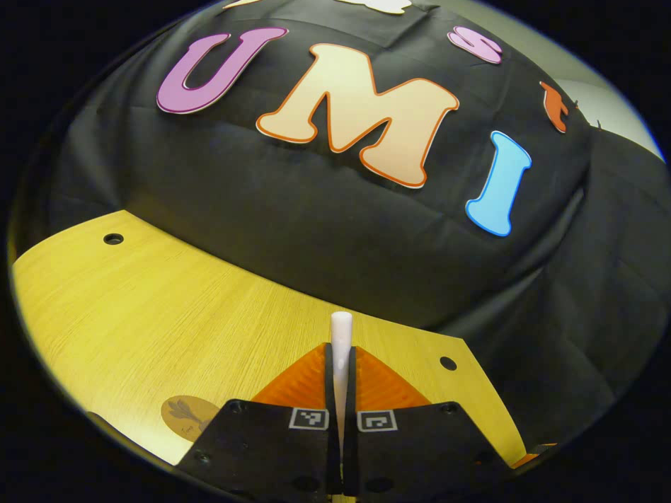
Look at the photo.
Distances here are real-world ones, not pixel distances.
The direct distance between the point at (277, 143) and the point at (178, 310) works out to 38.8 cm.
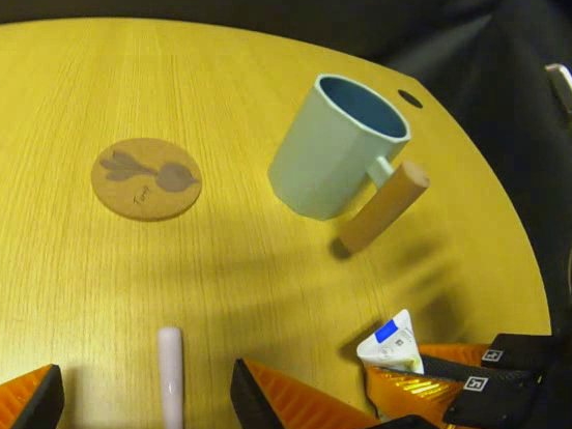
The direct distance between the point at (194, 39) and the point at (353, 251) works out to 38.2 cm.
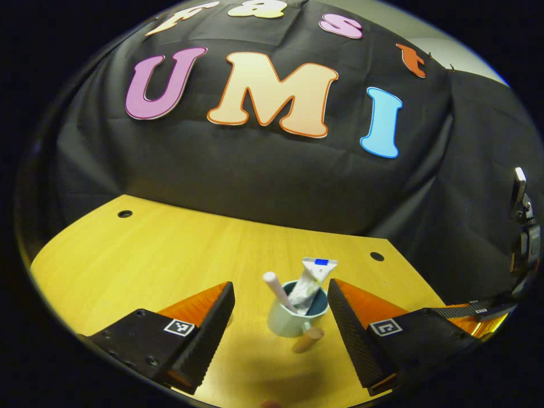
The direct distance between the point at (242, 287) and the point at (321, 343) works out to 20.5 cm.
